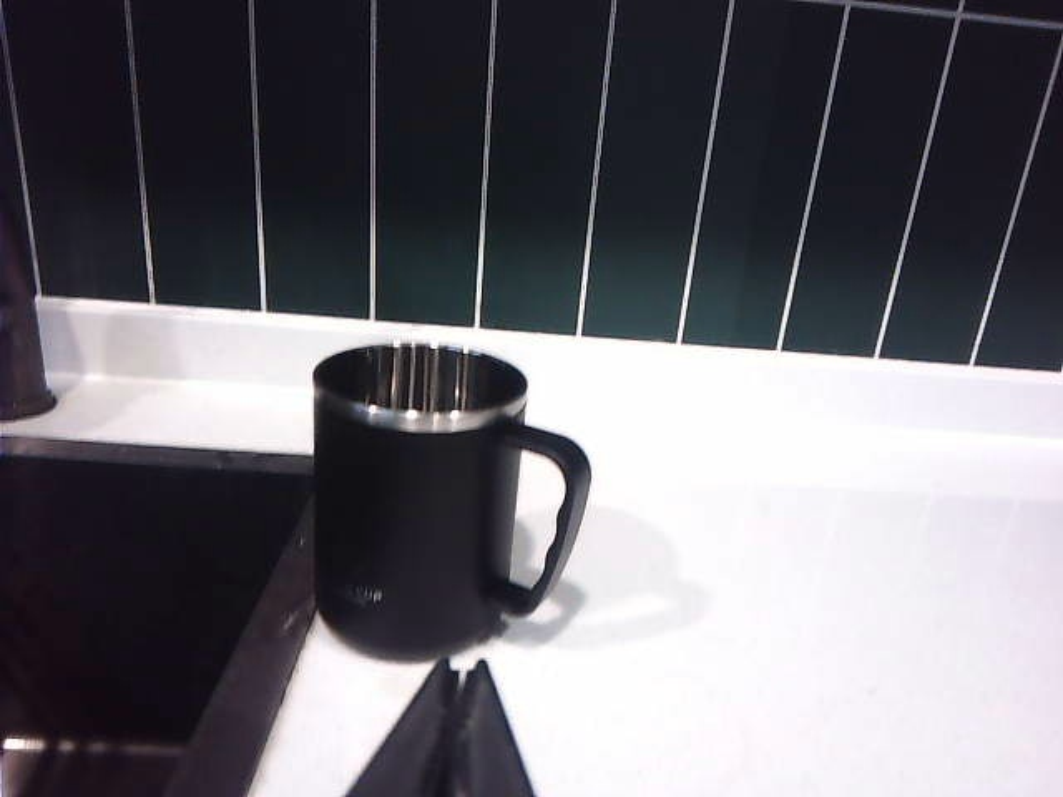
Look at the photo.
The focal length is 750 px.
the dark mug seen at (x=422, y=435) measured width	4.1 inches
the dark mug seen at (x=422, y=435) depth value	10.5 inches
